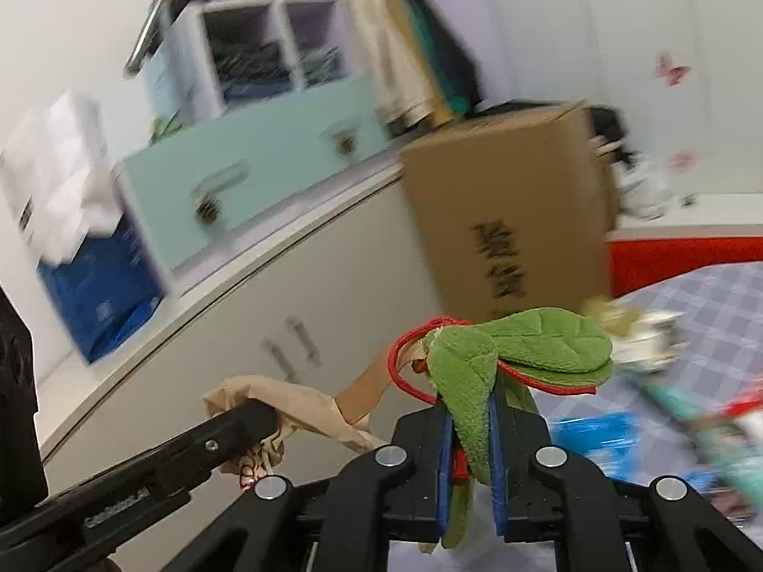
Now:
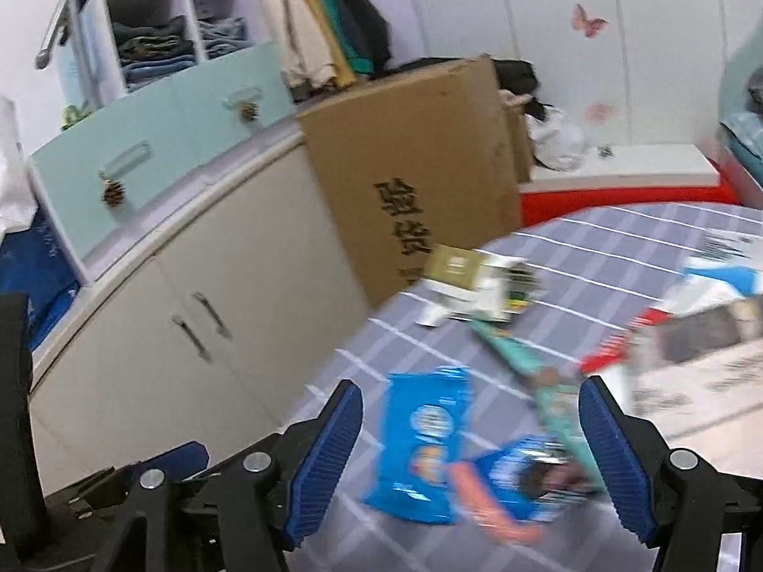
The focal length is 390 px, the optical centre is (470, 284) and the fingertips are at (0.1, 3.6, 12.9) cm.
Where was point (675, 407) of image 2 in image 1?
out of view
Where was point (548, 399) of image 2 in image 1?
[708, 440]
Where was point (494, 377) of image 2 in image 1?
[651, 421]
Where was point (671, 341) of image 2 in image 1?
out of view
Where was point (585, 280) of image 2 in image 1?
[719, 333]
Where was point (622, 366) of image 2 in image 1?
out of view
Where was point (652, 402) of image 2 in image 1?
out of view
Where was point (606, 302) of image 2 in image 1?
[737, 353]
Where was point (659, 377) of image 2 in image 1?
out of view
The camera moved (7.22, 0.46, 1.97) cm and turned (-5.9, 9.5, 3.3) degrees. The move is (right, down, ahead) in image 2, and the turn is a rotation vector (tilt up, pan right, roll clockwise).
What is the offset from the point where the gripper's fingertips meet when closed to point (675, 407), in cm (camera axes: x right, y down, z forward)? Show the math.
In image 1: out of view, so can't triangulate
Estimated depth: about 16.1 cm
Right of the camera: about 9.8 cm
Down from the camera: about 5.9 cm
Offset = (right, down, depth) - fingertips = (9.8, 5.9, 16.1) - (0.1, 3.6, 12.9) = (9.7, 2.3, 3.2) cm
Between the fingers? no
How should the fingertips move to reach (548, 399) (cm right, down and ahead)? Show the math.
In image 1: (708, 440)
Lens distortion: too large to triangulate
Estimated depth: about 19.8 cm
Right of the camera: about 4.2 cm
Down from the camera: about 6.1 cm
Offset = (right, down, depth) - fingertips = (4.2, 6.1, 19.8) - (0.1, 3.6, 12.9) = (4.1, 2.5, 6.9) cm
Between the fingers? no
